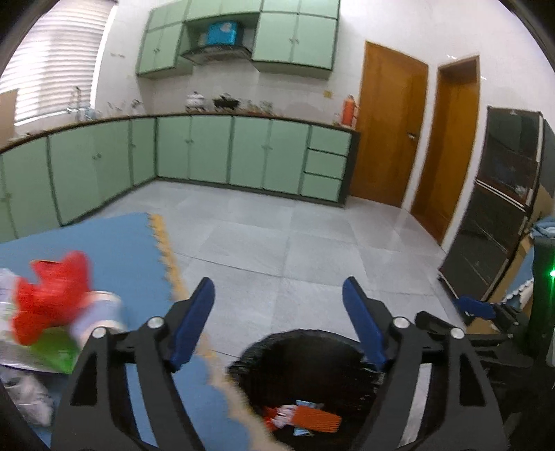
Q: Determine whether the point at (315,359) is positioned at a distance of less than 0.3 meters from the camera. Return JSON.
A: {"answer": false}
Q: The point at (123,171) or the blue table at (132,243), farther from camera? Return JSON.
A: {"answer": "point at (123,171)"}
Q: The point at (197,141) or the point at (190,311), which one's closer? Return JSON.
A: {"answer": "point at (190,311)"}
